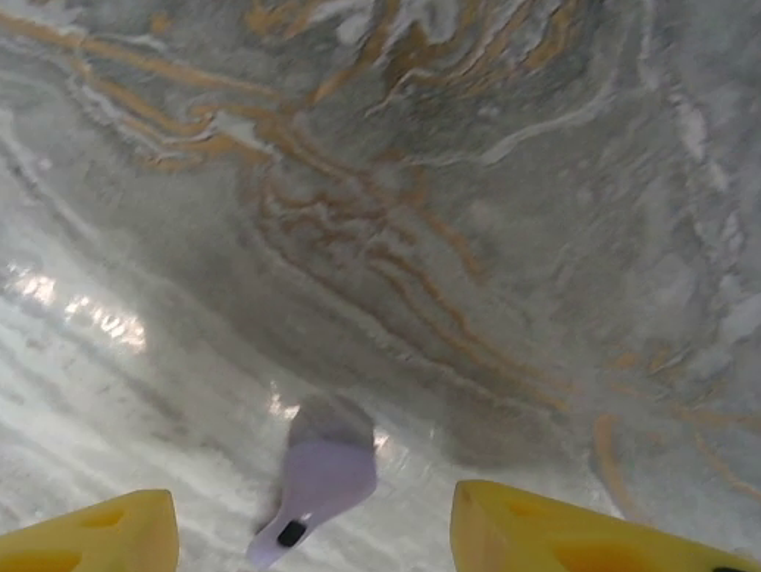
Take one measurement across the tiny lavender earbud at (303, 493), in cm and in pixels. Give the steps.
True size ≈ 1.1 cm
Endpoints: (285, 466), (322, 520)
Size in pixels = √((322 − 285)² + (520 − 466)²) = 65 px
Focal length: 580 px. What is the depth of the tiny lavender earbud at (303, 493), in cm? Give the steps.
Depth = focal length × true size ÷ size in pixels = 580 × 1.1 ÷ 65 = 9.8 cm
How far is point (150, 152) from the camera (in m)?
0.089
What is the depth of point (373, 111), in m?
0.085
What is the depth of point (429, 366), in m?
0.098
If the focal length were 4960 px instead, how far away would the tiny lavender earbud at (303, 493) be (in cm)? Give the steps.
Depth = focal length × true size ÷ size in pixels = 4960 × 1.1 ÷ 65 = 83.9 cm
